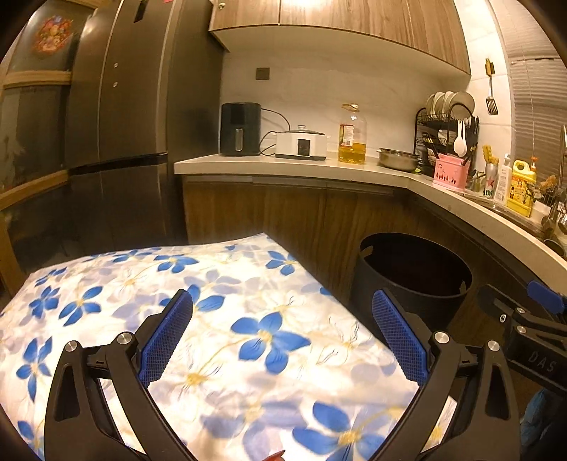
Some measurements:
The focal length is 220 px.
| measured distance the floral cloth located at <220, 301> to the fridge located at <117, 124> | 34.0 inches. |
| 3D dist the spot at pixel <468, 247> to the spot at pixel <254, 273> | 22.1 inches. |
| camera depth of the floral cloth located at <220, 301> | 12.2 inches. |
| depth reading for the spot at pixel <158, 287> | 12.9 inches. |
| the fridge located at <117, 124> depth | 24.8 inches. |
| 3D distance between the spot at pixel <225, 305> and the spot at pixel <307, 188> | 25.0 inches. |
